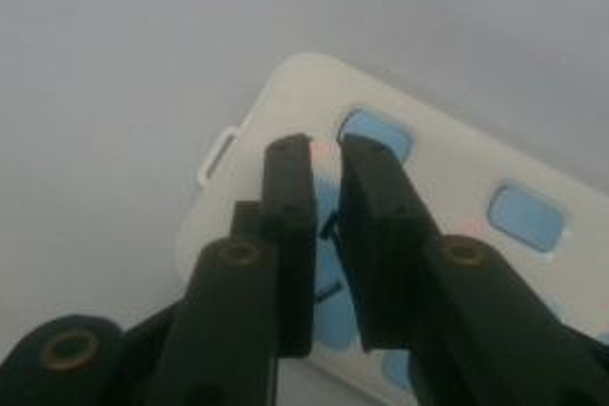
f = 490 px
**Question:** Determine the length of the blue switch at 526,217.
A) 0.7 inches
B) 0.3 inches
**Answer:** A)

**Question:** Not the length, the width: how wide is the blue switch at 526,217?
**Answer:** 0.5 inches

